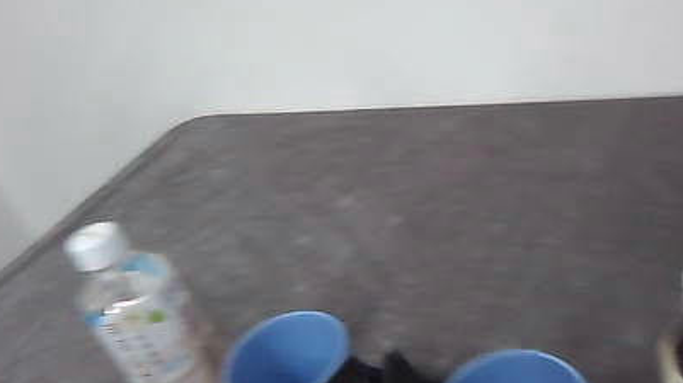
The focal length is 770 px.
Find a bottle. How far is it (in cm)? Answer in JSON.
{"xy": [137, 305], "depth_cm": 47.3}
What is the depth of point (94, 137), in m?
1.26
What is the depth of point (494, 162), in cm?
79.9
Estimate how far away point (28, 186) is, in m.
1.45
